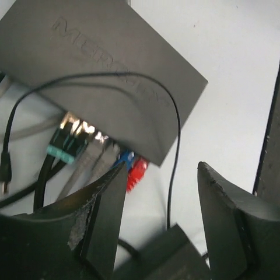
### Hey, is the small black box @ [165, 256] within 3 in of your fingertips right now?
No.

